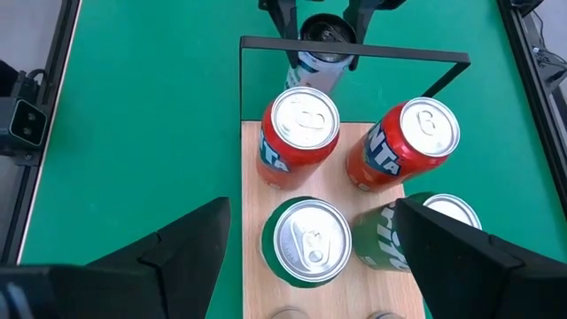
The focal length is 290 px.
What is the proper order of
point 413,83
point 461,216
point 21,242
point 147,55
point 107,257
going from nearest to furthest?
point 107,257 → point 461,216 → point 21,242 → point 147,55 → point 413,83

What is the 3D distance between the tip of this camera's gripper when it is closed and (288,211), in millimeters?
90

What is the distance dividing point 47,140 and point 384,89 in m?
0.460

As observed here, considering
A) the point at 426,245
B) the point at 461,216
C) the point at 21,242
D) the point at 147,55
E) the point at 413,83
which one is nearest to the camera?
the point at 426,245

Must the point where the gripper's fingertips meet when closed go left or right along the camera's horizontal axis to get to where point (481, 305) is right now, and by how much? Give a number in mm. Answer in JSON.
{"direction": "right", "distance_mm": 34}

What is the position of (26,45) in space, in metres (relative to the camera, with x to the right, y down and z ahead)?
(-0.353, -0.156, 0.385)

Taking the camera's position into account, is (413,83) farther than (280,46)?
Yes

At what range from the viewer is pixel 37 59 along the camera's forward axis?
38.0 centimetres

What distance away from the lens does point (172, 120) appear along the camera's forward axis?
37.7 centimetres

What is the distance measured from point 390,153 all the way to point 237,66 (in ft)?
0.881

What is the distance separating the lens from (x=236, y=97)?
401 millimetres

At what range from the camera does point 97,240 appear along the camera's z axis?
1.050 ft

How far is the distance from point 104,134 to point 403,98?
0.421 metres

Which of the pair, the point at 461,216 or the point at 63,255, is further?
the point at 63,255

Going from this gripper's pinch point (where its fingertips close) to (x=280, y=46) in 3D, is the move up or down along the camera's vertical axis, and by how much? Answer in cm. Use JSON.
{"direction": "up", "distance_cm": 10.9}

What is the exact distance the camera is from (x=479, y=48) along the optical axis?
501mm

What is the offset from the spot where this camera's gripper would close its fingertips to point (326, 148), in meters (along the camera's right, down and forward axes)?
(0.019, -0.028, 0.112)

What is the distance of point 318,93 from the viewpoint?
0.230 metres

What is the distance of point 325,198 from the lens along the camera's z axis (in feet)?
1.080

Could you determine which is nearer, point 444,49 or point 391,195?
point 391,195

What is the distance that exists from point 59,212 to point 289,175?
0.891 ft

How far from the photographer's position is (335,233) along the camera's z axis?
197 mm

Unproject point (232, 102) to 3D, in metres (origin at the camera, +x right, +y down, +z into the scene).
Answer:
(-0.076, -0.081, 0.398)

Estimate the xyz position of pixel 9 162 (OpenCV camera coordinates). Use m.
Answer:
(-0.325, 0.002, 0.332)

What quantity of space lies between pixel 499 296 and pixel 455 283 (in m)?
0.014

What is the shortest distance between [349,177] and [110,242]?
0.283m

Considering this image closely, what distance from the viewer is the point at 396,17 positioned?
0.493 metres
